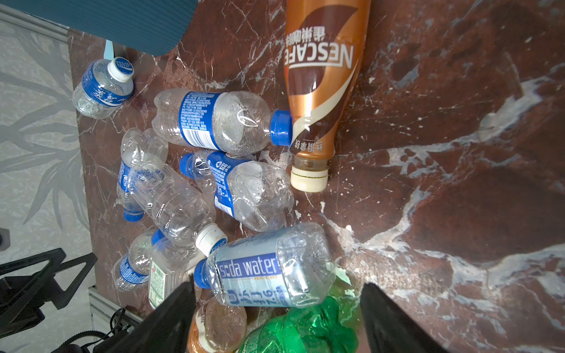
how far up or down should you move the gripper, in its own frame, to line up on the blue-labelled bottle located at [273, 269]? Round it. The up/down move of the end effector in its own frame that lines it up with the blue-labelled bottle located at [273, 269] is 4 cm down.
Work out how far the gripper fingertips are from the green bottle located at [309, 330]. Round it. 9 cm in a straight line.
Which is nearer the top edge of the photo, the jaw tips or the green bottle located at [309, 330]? The jaw tips are nearer the top of the photo than the green bottle located at [309, 330].
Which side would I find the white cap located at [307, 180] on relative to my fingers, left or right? Right.
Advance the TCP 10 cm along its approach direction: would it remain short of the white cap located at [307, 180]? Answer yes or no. no
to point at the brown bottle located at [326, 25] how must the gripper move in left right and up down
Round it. Move 3 cm right and 11 cm up to align with the brown bottle located at [326, 25].
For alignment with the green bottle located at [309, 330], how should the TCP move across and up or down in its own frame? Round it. Aligning the claw with the green bottle located at [309, 330] in the gripper's frame takes 3 cm right and 8 cm down.
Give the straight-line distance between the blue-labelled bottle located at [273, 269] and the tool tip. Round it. It's 6 cm.
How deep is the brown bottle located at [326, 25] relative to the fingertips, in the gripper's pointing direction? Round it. Roughly 9 cm.
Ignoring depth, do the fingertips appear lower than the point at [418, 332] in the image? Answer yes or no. No.
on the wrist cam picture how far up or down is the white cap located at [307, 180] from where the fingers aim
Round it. Target offset 1 cm up.
